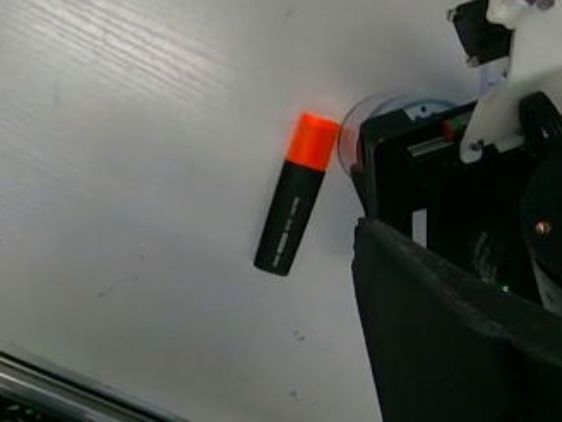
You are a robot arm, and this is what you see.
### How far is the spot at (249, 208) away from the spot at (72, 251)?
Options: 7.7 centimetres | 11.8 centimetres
11.8 centimetres

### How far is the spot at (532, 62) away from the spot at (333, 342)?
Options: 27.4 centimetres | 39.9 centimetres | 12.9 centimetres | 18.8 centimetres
27.4 centimetres

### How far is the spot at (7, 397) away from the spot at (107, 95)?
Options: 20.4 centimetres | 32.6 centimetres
20.4 centimetres

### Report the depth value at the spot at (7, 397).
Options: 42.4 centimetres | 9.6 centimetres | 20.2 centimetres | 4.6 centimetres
42.4 centimetres

